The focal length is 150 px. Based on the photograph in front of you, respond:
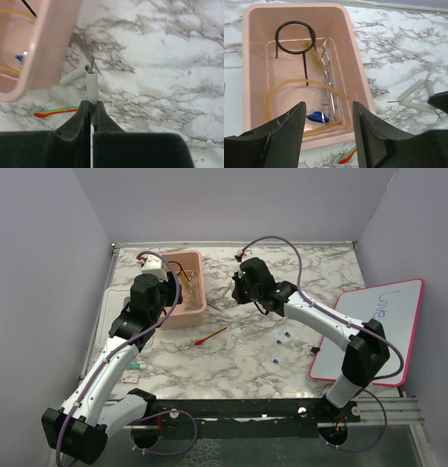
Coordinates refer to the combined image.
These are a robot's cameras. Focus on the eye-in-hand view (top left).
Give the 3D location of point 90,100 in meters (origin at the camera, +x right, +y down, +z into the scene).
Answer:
(-0.020, 0.015, 0.138)

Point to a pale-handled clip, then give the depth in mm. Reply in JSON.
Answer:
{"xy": [92, 87], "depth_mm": 135}

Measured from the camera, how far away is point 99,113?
0.10m

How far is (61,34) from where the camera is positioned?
0.886 feet

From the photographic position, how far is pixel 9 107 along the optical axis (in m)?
0.34

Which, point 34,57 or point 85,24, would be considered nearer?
point 34,57

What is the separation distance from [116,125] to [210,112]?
28.3cm

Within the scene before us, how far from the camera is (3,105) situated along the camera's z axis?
13.62 inches

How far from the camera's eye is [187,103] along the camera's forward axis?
0.30 m

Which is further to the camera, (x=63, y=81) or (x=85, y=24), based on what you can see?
(x=85, y=24)

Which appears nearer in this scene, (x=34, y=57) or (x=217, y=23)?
(x=34, y=57)

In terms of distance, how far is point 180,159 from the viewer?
31mm

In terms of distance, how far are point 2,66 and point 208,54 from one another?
17.22 inches

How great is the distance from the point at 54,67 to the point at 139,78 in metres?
0.17

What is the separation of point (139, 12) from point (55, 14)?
0.18 meters

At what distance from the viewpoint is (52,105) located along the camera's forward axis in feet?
1.09

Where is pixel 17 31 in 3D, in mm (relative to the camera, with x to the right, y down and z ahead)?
(-228, -126, 346)

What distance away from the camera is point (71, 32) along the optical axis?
32.0cm
